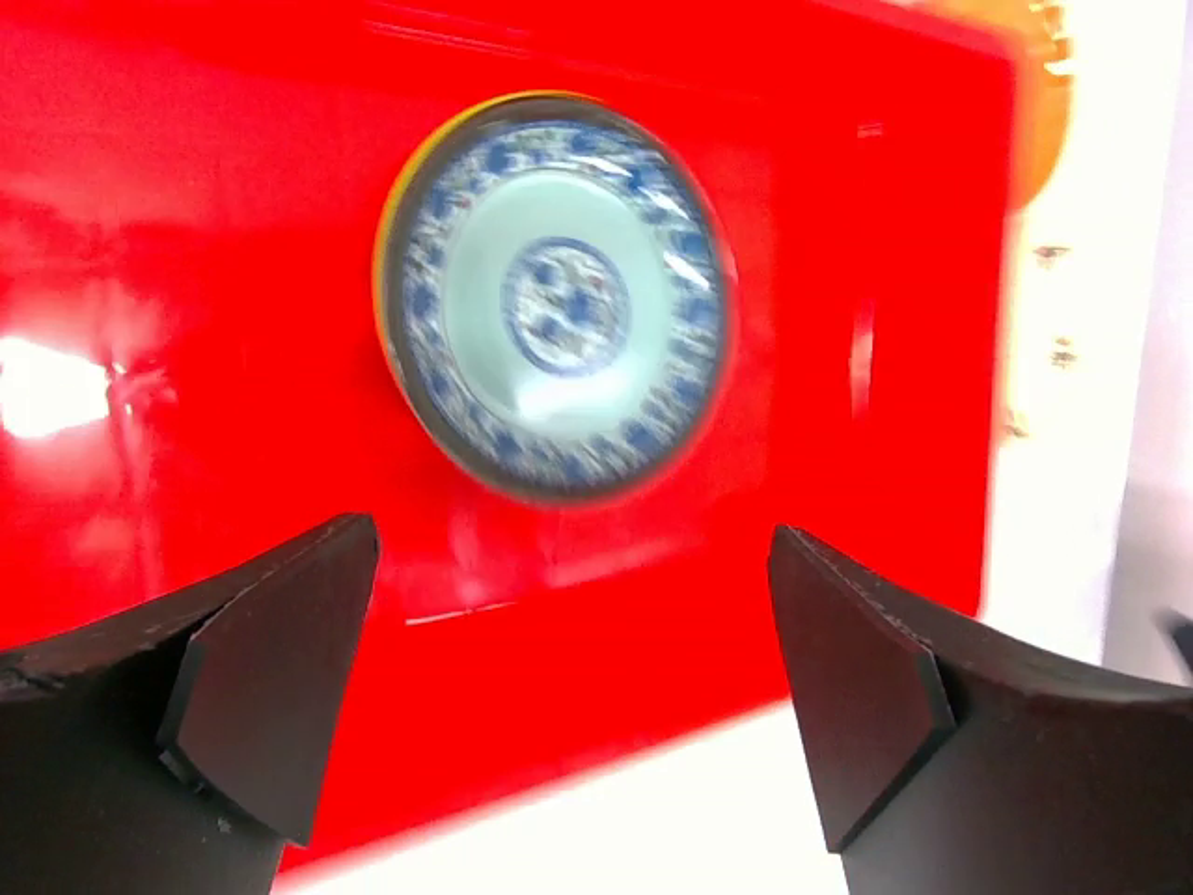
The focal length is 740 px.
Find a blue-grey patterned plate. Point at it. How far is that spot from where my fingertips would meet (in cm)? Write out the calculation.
Where the fingertips would meet: at (566, 536), depth ≈ 14.9 cm
Blue-grey patterned plate: at (552, 278), depth ≈ 28.5 cm
Ahead = object depth - fingertip depth = 28.5 - 14.9 = 13.6 cm
Right of the fingertips ≈ -1.1 cm
Down from the fingertips ≈ -8.5 cm
Total distance = sqrt(ahead^2 + right^2 + down^2) = sqrt(13.6^2 + (-1.1)^2 + (-8.5)^2) = 16.1 cm
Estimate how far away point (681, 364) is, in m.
0.32
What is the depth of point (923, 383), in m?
0.38
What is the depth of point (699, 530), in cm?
36.9
